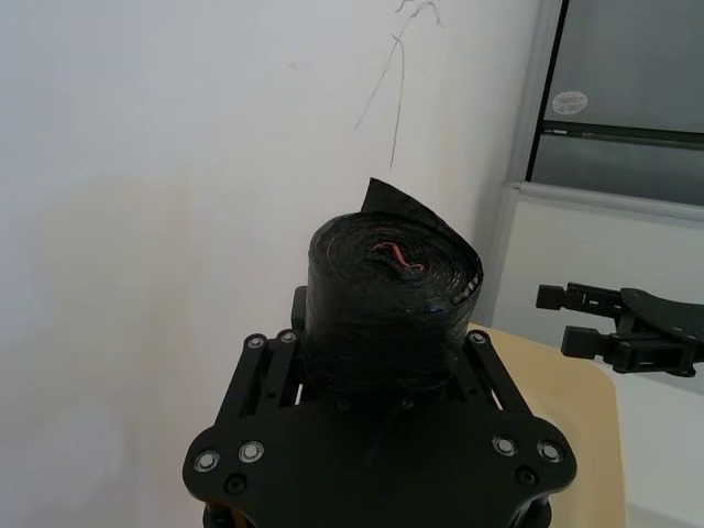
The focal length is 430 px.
### Is the spot at pixel (351, 25) nearer the camera than the spot at pixel (107, 506) is? (yes/no)
no

### does the spot at pixel (620, 362) sit further than 20 cm away from the lens
(yes/no)
yes

### Let me check the distance from the spot at pixel (419, 77) to the spot at pixel (351, 25). No need to be exact.
17 cm

### depth from camera for the spot at pixel (202, 267)
No need to be exact.
25 cm

### Camera distance of the spot at pixel (419, 77)? No need to be exact.
47 cm

### From where this photo was taken, how far away is the spot at pixel (224, 374)? No need to be exact.
28 cm

